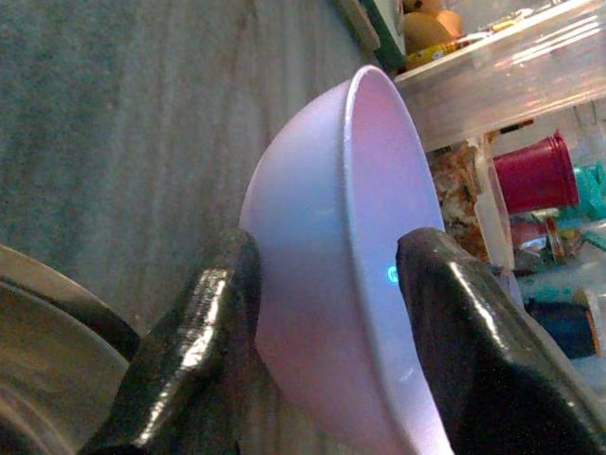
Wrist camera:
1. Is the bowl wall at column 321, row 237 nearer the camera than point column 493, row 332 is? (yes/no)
no
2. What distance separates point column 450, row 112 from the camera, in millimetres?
approximately 356 millimetres
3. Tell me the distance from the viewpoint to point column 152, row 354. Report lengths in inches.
approximately 2.4 inches
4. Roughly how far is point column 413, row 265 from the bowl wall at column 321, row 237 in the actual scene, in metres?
approximately 0.023 metres
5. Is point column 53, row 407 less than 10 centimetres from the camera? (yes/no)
yes
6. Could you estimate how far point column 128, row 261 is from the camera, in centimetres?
approximately 10.3 centimetres
